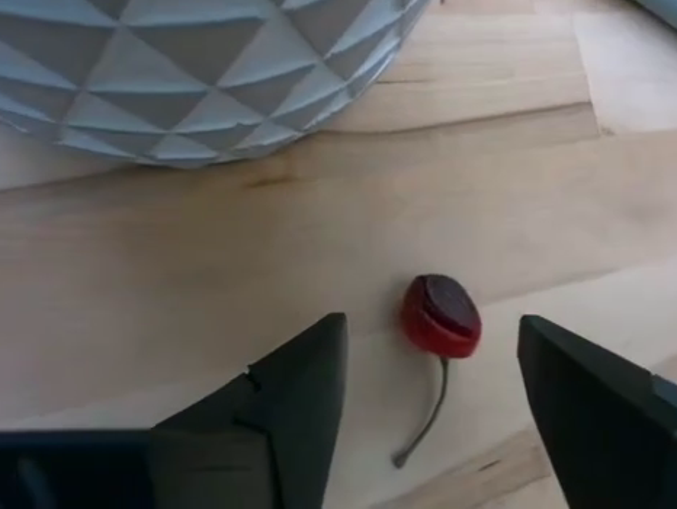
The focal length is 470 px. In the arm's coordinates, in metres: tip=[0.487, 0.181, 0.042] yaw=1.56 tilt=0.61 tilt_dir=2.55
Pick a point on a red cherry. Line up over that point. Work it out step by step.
Red cherry: pixel (440, 316)
Going straight down, the gripper lands at: (418, 332)
Offset right in the image ~ 0.004 m
Offset up in the image ~ 0.004 m
Image right, in the arm's axes = (cos(yaw), sin(yaw)) = (cos(1.56), sin(1.56)) = (0.011, 1.000)
Image up, in the arm's axes = (-sin(yaw), cos(yaw)) = (-1.000, 0.011)
Move = offset right * image right + offset up * image up = 0.004 * (0.011, 1.000) + 0.004 * (-1.000, 0.011) = (-0.004, 0.004) m
New position = tip + move = (0.487, 0.181) + (-0.004, 0.004) = (0.483, 0.185) m
Length of the move = sqrt((-0.004)**2 + 0.004**2) = 0.006 m
Lined up to begin with (within 0.02 m)? 0.006 < 0.02, so yes
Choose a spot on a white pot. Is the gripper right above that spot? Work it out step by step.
White pot: pixel (170, 66)
Going straight down, the gripper lands at: (418, 332)
Offset right in the image ~ -0.056 m
Offset up in the image ~ 0.036 m
Image right, in the arm's axes = (cos(yaw), sin(yaw)) = (cos(1.56), sin(1.56)) = (0.011, 1.000)
Image up, in the arm's axes = (-sin(yaw), cos(yaw)) = (-1.000, 0.011)
Move = offset right * image right + offset up * image up = -0.056 * (0.011, 1.000) + 0.036 * (-1.000, 0.011) = (-0.037, -0.056) m
New position = tip + move = (0.487, 0.181) + (-0.037, -0.056) = (0.450, 0.125) m
Length of the move = sqrt((-0.037)**2 + (-0.056)**2) = 0.067 m
Lined up (within 0.02 m)? 0.067 >= 0.02, so no
